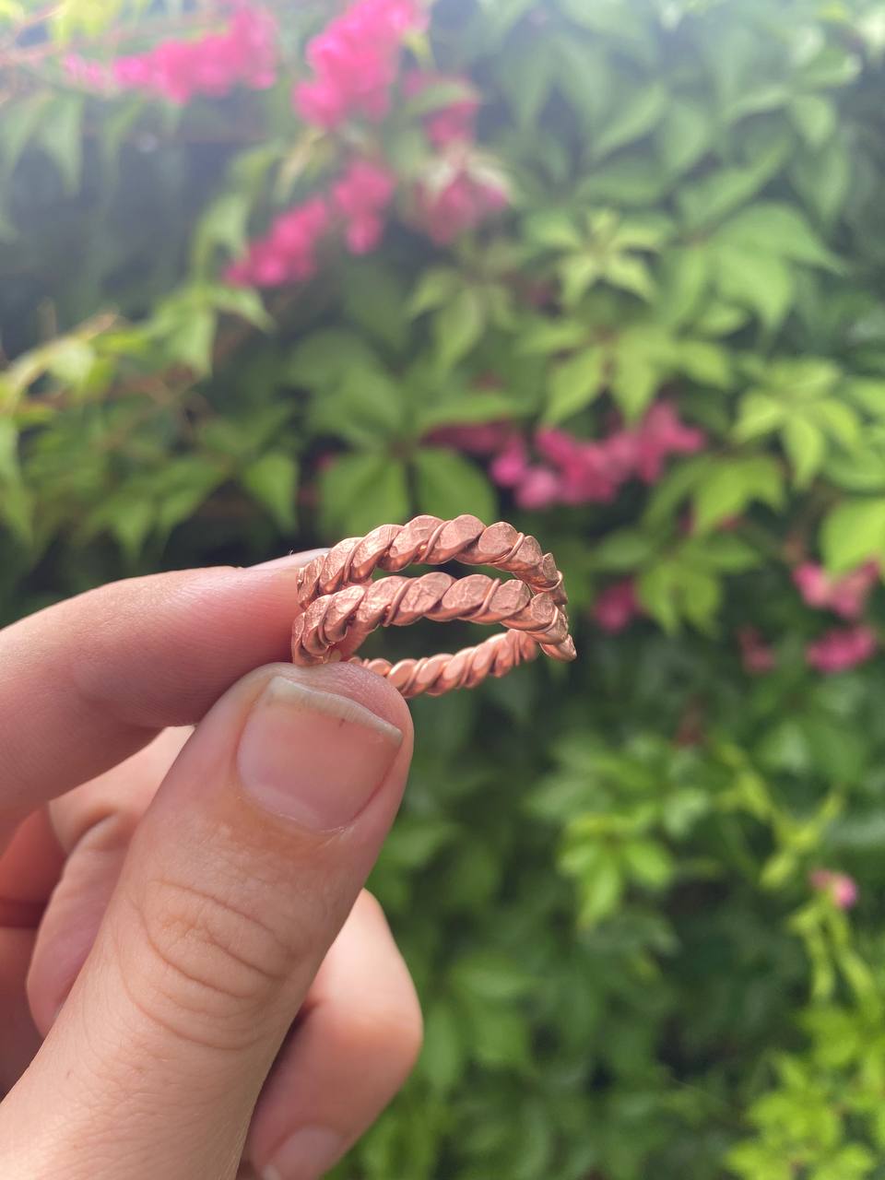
**Estimate depth: the green leaf @ (774, 234).**
Approx. 22.0 inches

**Tell me the distance from the viewpoint to the point at (669, 801).**
Approx. 21.7 inches

**Which is nearer to the camera, would you say: the point at (298, 908) or the pink blossom cluster @ (594, 460)?**
The point at (298, 908)

**How far into the scene is the point at (264, 381), counting from the camera?**
Approx. 23.2 inches

